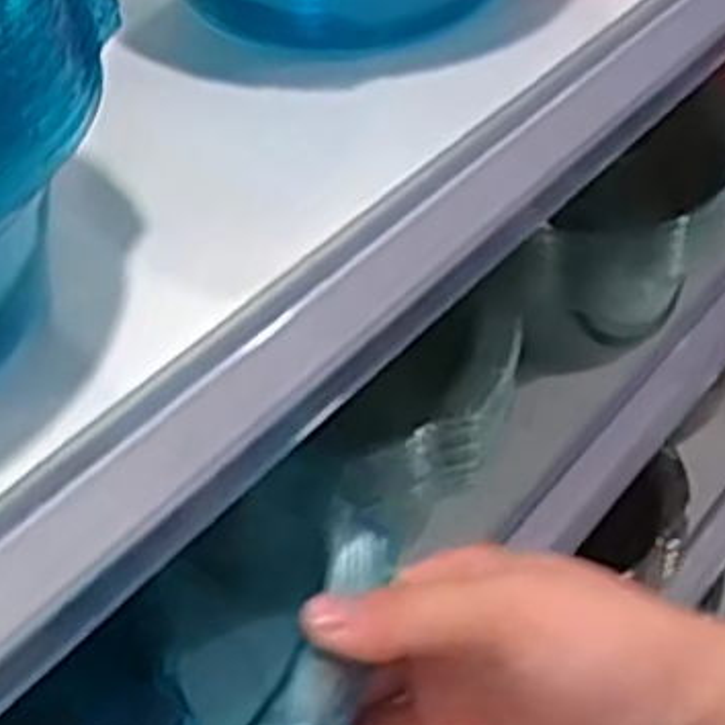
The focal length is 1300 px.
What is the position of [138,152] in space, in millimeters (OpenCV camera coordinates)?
(-89, -84, 511)

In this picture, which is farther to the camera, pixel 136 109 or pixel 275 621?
pixel 275 621

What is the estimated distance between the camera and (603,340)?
0.819 metres

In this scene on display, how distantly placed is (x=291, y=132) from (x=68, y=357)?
0.475 ft

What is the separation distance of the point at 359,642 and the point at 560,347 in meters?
0.443

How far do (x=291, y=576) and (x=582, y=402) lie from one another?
0.256m

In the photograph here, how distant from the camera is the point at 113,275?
0.466 meters

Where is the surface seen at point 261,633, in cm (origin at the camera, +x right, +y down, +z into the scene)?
(-5.0, 13.4, 65.7)

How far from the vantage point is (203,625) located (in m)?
0.644

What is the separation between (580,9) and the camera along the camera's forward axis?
23.30 inches

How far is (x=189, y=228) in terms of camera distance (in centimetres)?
48.1

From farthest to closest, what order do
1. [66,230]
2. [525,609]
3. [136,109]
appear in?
[136,109] > [66,230] > [525,609]

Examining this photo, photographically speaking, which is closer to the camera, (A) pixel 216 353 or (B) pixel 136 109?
(A) pixel 216 353

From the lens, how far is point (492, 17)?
1.968ft

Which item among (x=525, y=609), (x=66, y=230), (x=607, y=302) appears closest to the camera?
(x=525, y=609)

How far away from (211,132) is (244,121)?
0.015 meters

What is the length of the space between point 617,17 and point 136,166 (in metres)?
0.230

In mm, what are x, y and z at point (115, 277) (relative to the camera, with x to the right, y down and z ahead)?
(-89, -31, 465)

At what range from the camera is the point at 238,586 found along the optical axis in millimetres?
655

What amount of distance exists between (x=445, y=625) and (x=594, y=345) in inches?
17.84

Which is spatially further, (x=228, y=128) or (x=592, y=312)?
(x=592, y=312)

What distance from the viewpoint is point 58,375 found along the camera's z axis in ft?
1.397

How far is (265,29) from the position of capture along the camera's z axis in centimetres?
59.0
